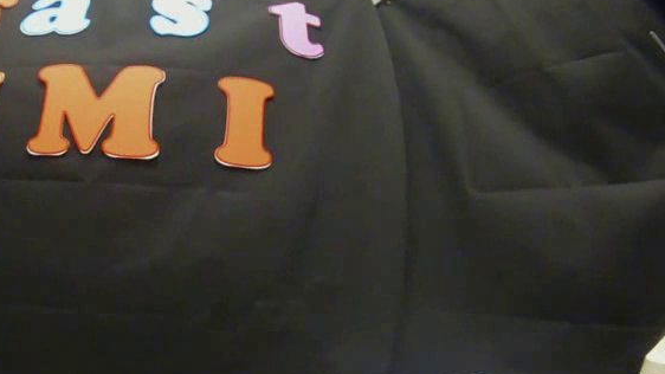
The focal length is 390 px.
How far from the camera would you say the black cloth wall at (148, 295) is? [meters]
Roughly 0.96 m.
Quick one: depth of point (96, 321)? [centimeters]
Roughly 89 cm.
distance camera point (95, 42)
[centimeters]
Roughly 102 cm.
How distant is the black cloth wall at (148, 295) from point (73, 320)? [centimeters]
Roughly 25 cm.
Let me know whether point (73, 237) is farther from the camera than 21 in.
Yes.
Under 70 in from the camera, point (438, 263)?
Yes.
